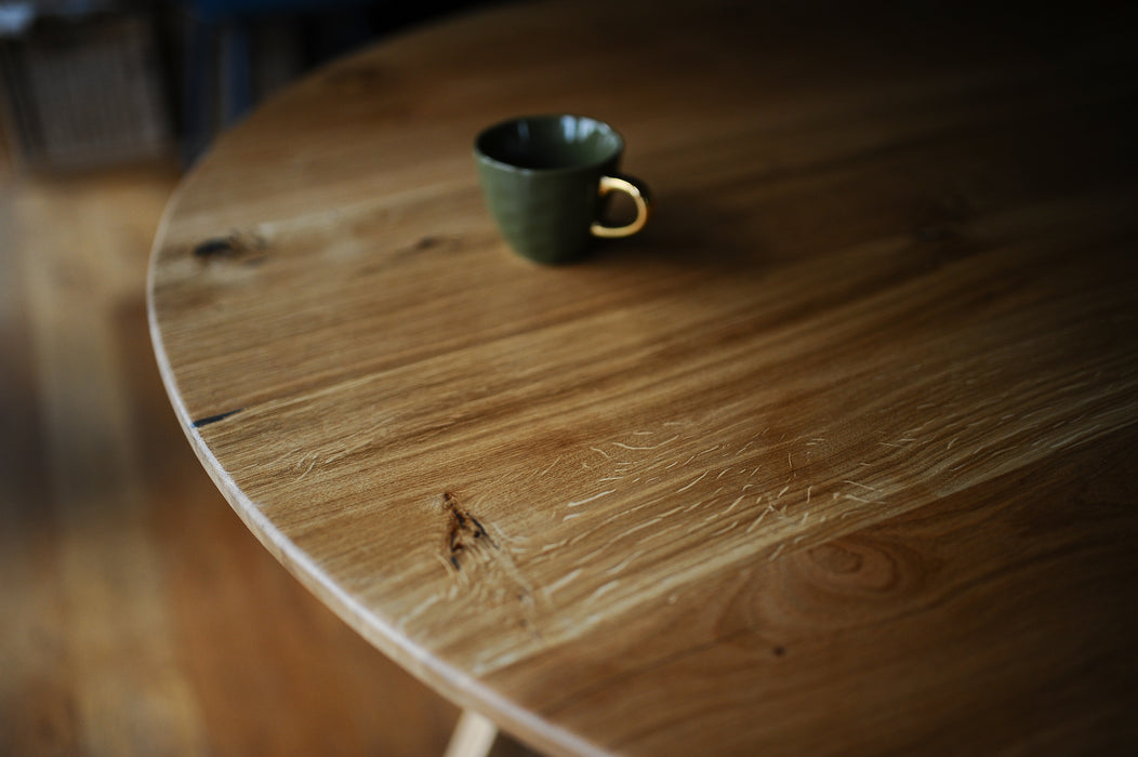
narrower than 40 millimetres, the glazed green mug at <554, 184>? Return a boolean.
False
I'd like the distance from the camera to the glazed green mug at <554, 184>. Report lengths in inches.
29.2
